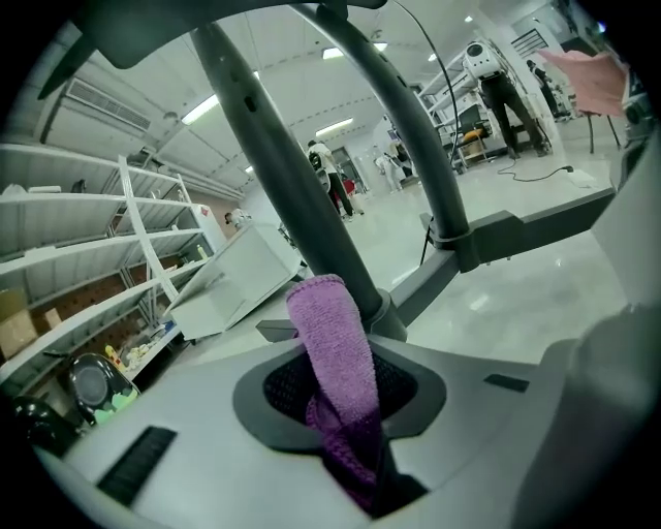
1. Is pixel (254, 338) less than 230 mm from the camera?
No.
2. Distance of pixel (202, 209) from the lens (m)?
2.052 m.
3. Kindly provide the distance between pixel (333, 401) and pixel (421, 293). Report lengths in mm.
161 mm.
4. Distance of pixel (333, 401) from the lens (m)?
0.068 m.
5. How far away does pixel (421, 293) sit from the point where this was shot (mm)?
179 mm.
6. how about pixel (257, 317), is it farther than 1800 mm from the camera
No.
